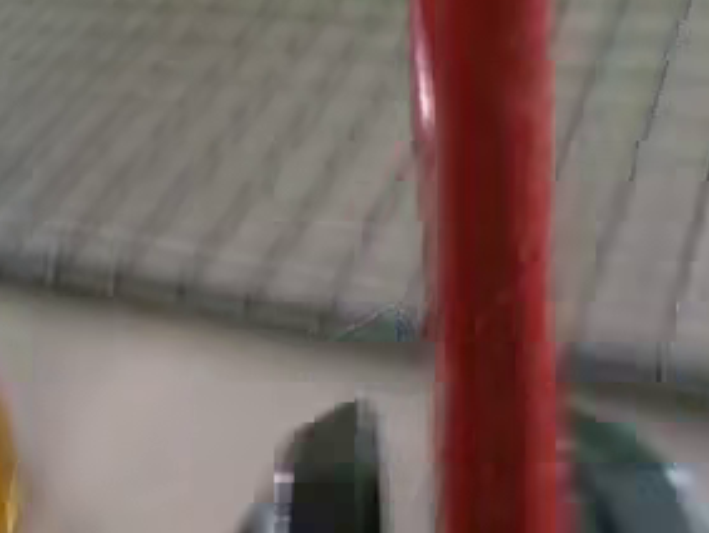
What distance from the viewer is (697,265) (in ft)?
0.534

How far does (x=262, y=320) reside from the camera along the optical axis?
17.1 cm

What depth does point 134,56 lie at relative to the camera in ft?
0.793

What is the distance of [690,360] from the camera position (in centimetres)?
14.9

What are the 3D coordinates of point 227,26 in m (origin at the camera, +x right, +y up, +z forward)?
(-0.031, 0.058, 0.246)

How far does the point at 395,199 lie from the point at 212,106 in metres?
0.056

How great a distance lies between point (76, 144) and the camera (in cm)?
21.7

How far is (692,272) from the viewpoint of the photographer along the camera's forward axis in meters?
0.161

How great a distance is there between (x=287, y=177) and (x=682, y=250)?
76mm

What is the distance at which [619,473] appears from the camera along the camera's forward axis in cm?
7.5

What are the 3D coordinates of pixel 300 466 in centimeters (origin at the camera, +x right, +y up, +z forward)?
(-0.4, -1.6, 8.0)

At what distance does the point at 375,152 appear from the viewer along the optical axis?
0.650ft

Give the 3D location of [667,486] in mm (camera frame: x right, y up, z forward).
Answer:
(23, -17, 74)

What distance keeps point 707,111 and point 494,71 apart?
0.489ft

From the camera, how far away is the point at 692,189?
6.92 inches
